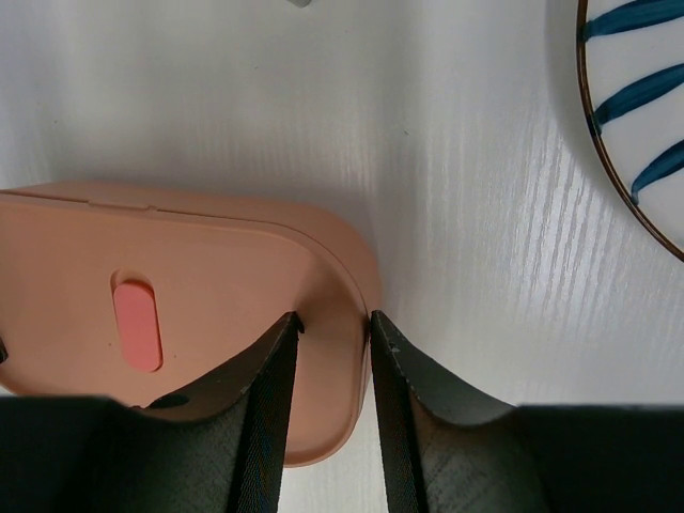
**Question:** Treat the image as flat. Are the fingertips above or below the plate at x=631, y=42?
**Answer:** below

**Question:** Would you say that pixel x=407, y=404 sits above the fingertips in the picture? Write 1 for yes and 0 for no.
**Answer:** 0

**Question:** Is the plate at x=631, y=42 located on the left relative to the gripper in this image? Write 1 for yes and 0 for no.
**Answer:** 0

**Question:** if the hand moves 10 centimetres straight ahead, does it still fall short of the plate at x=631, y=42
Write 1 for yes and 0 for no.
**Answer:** 0

